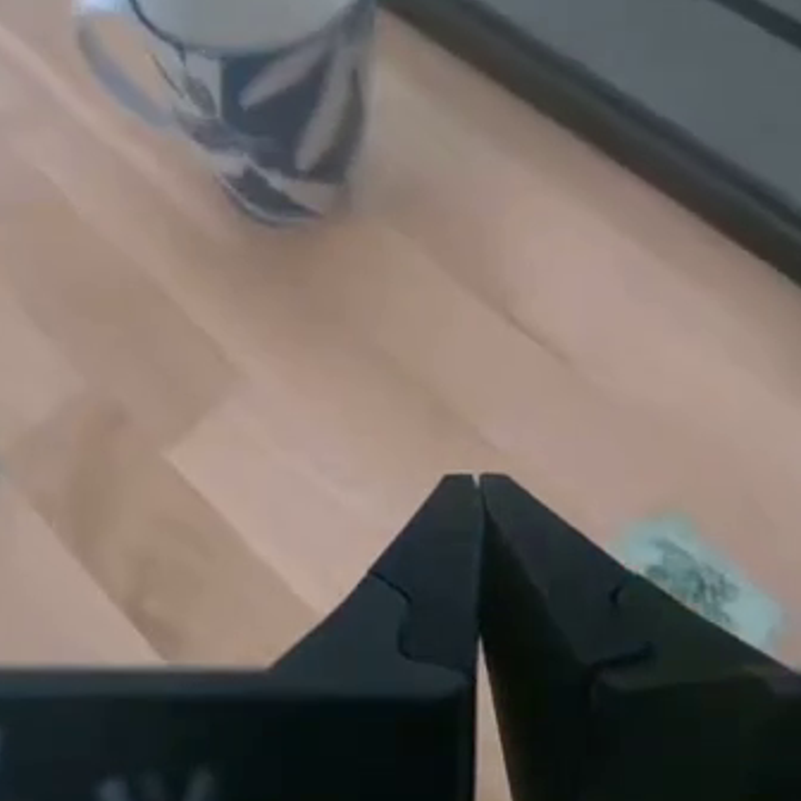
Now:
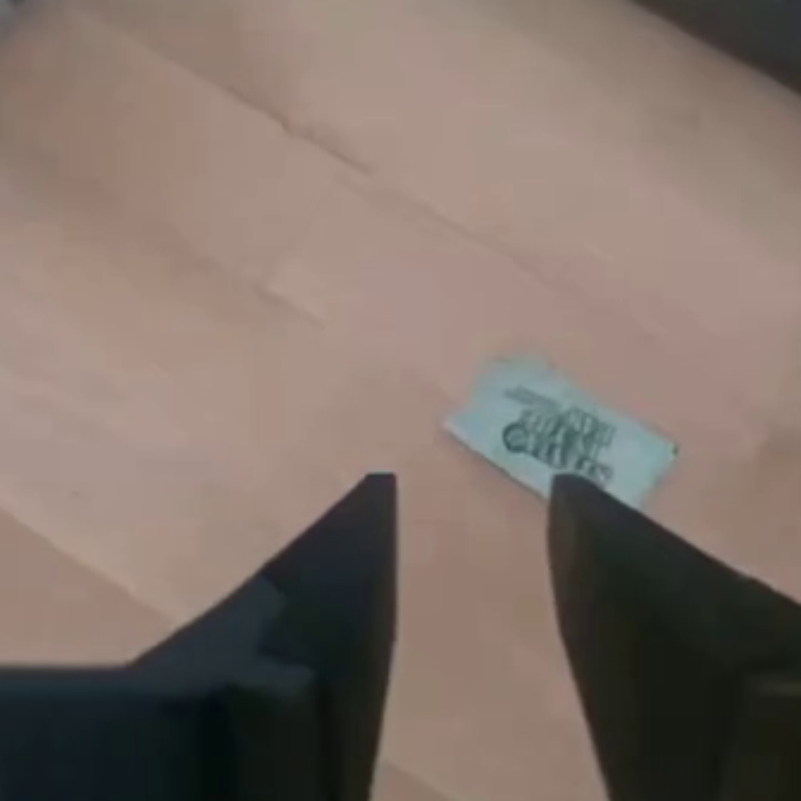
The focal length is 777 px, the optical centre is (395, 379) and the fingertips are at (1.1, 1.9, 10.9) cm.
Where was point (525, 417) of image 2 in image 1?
[664, 563]
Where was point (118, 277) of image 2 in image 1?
[371, 400]
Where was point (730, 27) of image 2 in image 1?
out of view
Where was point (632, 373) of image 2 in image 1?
[756, 547]
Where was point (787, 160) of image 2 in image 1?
out of view
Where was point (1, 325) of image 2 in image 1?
[281, 415]
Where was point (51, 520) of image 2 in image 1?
[284, 561]
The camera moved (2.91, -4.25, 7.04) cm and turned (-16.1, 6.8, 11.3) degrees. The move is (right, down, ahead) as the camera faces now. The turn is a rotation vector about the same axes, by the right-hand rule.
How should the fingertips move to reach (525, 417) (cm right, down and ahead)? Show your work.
Same point in image 1: (664, 563)
Lens distortion: small
Without the rotation = (664, 563) rotated by (16.1, -6.8, -11.3) degrees = (569, 296)
Shift in y = 296 − 417 = -121 px
Pixels from centre = 296 − 379 = -83 px
Depth = (focal length × move down − pixels from centre × move ahead) / shift = (777 × (-4.25) − (-83) × 7.04) / (-121) = (-3302.25 − (-584.32)) / (-121) = -2717.93 / (-121) = 22.5 cm
Right of the camera = (x − centre x) × depth / focal length = (525 − 395) × 22.5 / 777 = 3.8 cm
Down from the camera = (y − centre y) × depth / focal length = (417 − 379) × 22.5 / 777 = 1.1 cm
From the fingertips = (right, down, depth) − fingertips = (3.8, 1.1, 22.5) − (1.1, 1.9, 10.9) = (2.7, -0.8, 11.6) cm
Between the fingers? no
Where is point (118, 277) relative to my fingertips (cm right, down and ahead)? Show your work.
Same point in image 1: (371, 400)
Lens distortion: small
Without the rotation = (371, 400) rotated by (16.1, -6.8, -11.3) degrees = (258, 192)
Shift in x = 258 − 118 = 140 px
Pixels from centre = 258 − 395 = -137 px
Depth = (focal length × move right − pixels from centre × move ahead) / shift = (777 × 2.91 − (-137) × 7.04) / 140 = (2261.07 − (-964.48)) / 140 = 3225.55 / 140 = 23.0 cm
Right of the camera = (x − centre x) × depth / focal length = (118 − 395) × 23.0 / 777 = -8.2 cm
Down from the camera = (y − centre y) × depth / focal length = (277 − 379) × 23.0 / 777 = -3.0 cm
From the fingertips = (right, down, depth) − fingertips = (-8.2, -3.0, 23.0) − (1.1, 1.9, 10.9) = (-9.3, -4.9, 12.1) cm
Between the fingers? no
